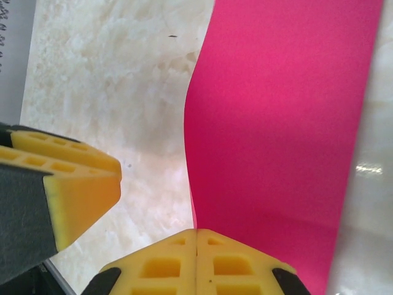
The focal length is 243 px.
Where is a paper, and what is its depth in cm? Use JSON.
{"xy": [282, 122], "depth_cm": 14.3}
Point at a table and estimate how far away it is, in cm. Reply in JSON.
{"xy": [105, 79], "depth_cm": 28.5}
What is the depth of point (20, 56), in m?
0.519
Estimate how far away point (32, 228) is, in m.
0.091
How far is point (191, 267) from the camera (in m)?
0.064
